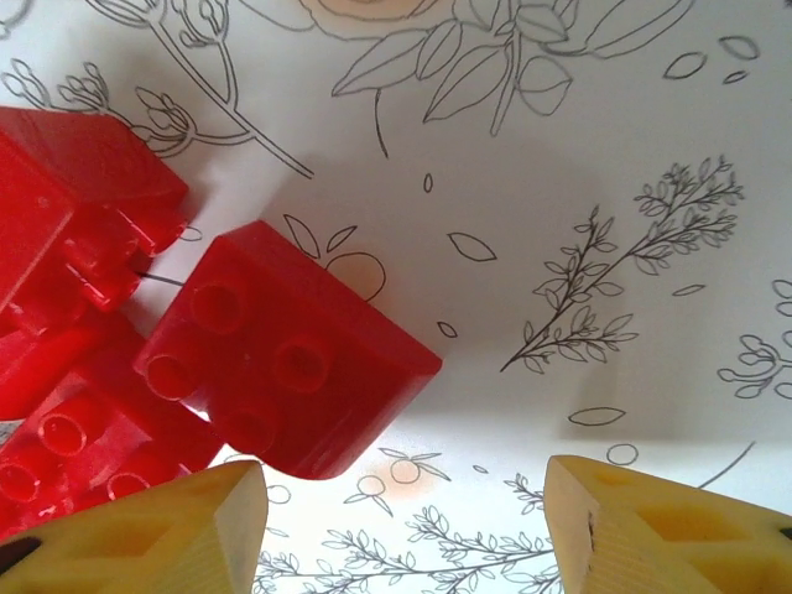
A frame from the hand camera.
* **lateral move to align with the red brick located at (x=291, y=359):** Left by 2 cm
